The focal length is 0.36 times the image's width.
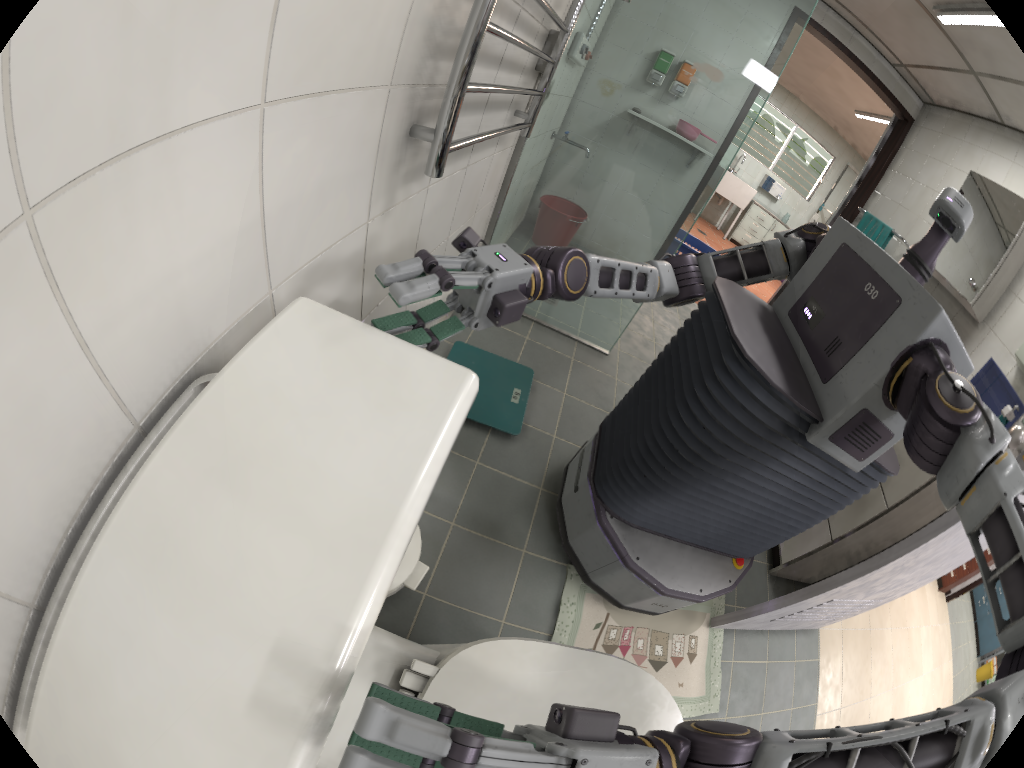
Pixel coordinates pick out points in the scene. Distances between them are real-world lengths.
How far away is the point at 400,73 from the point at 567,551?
100.5cm

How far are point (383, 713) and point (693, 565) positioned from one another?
0.820m

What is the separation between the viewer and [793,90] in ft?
8.735

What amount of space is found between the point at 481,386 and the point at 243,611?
1046 mm

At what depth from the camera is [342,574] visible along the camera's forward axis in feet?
0.572

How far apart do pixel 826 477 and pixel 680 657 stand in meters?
0.686

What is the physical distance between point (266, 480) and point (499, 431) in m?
0.936

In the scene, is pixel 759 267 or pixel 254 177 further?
pixel 759 267

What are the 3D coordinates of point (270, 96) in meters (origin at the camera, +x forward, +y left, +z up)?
(0.183, 0.193, 0.230)

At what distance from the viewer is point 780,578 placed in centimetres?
104.4

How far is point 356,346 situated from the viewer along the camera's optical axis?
28.1 cm

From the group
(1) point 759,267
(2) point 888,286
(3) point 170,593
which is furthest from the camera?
(1) point 759,267

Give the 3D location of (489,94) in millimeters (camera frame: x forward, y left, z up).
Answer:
(604, 47, 608)

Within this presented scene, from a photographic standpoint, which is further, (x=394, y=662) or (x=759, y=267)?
(x=759, y=267)

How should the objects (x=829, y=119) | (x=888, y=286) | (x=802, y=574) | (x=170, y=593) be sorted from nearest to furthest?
(x=170, y=593)
(x=888, y=286)
(x=802, y=574)
(x=829, y=119)

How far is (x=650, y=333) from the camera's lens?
1.780 metres

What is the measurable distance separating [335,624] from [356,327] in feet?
0.757

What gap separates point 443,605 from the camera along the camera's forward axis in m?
0.742

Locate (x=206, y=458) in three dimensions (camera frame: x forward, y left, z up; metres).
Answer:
(0.181, 0.202, -0.049)

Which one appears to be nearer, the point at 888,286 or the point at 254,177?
the point at 254,177

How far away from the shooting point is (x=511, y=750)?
0.113m

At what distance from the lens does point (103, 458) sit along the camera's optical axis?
0.499 feet

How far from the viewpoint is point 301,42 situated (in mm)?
169
